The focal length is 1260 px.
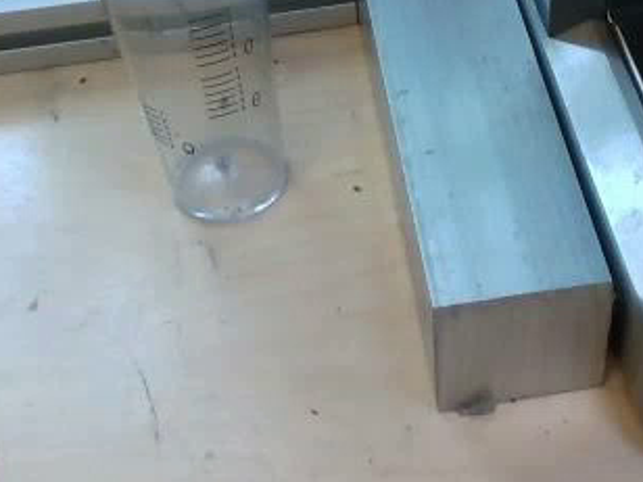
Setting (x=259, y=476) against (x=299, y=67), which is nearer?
(x=259, y=476)

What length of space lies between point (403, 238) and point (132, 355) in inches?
3.71

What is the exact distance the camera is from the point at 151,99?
1.290 ft

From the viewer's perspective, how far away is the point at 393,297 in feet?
1.33

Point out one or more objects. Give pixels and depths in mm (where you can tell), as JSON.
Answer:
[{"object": "clear measuring glass", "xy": [184, 42]}, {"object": "thick aluminium bar", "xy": [443, 76], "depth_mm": 398}]

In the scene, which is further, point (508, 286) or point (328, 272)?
point (328, 272)

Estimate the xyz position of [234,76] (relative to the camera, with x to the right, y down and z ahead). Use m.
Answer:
(-0.026, -0.050, 0.384)

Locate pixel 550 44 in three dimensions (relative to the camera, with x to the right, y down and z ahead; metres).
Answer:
(0.073, -0.063, 0.401)

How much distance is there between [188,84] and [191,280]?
0.232 ft

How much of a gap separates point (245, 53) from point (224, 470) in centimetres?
12.3

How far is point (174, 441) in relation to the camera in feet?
1.25

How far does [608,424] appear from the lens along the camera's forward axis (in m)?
0.37

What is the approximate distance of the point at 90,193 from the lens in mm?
449

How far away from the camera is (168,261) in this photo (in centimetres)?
42.6

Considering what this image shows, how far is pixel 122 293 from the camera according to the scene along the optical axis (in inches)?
16.54

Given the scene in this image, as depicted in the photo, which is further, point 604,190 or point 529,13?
point 529,13

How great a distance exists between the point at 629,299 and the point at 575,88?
0.08 m

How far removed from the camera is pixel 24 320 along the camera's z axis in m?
0.42
